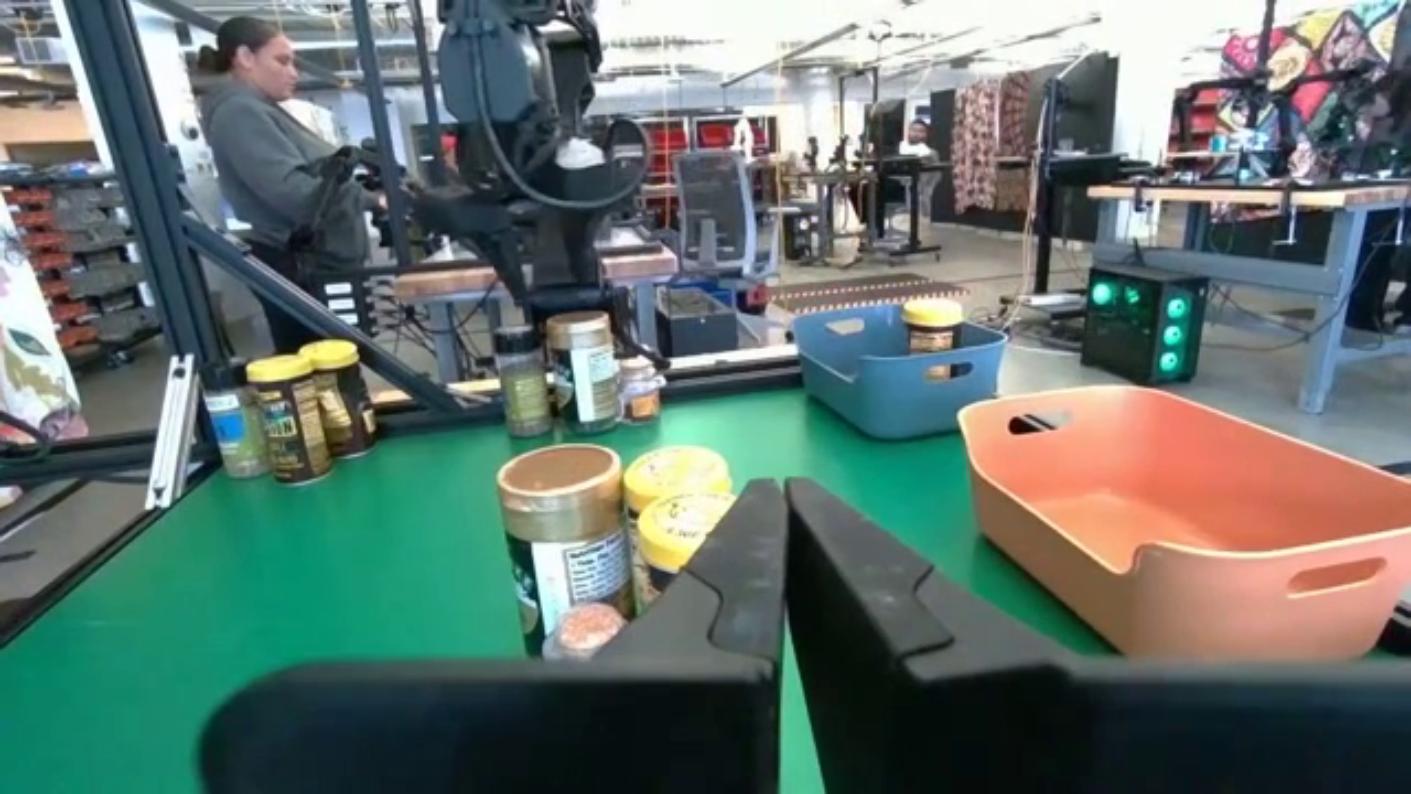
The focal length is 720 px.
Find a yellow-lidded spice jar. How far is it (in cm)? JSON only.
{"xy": [281, 373], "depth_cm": 63.7}
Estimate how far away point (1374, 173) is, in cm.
271.3
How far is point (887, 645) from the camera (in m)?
0.06
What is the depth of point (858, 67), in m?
4.54
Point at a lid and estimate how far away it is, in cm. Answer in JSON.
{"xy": [677, 521], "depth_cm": 29.7}
